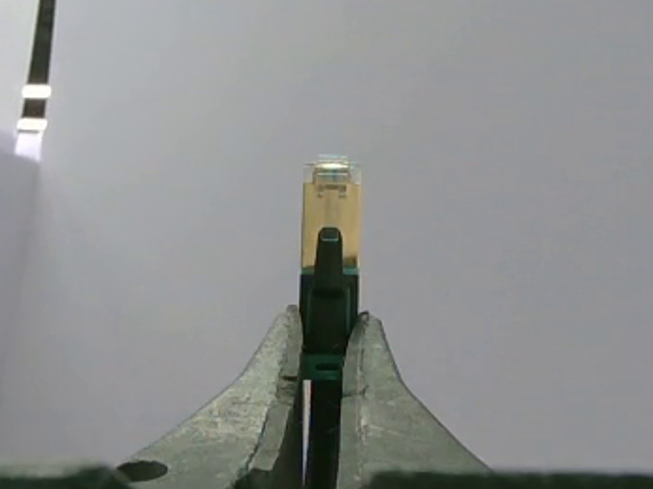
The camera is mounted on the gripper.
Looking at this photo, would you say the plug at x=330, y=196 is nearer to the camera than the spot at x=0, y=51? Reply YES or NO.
YES

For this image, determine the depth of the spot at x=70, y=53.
Somewhere near 989 mm.

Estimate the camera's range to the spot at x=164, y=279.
Around 896 mm.

